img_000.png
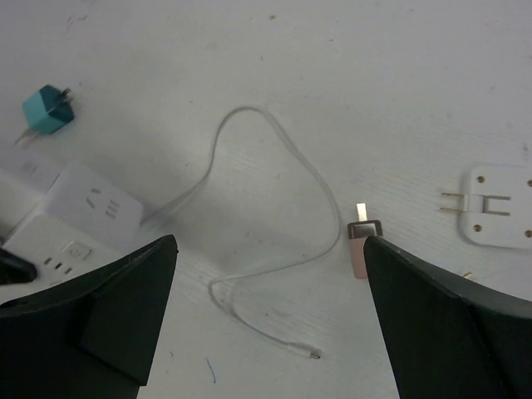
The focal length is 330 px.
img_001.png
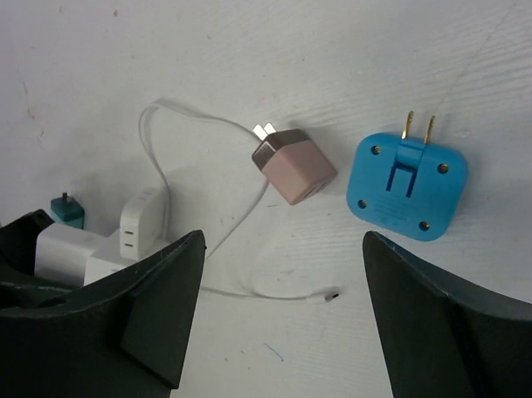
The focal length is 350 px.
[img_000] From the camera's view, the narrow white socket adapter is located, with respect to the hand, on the right.
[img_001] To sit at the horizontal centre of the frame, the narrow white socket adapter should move right.
